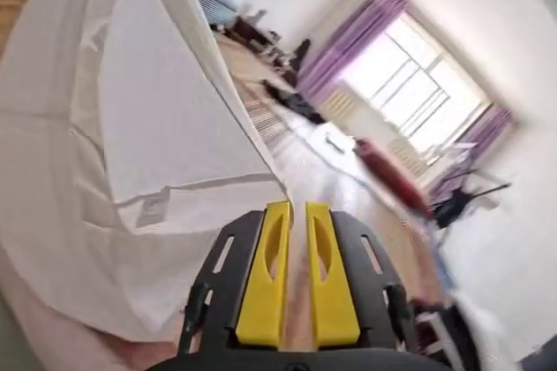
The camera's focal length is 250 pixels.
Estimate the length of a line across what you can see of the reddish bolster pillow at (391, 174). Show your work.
True span ~ 82.7 cm
Endpoints: (357, 140), (432, 214)
Apparent span = sqrt((432 - 357)**2 + (214 - 140)**2) = 105 px
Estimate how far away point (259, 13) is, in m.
2.479
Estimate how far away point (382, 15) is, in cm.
405.3
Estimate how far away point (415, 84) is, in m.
4.541
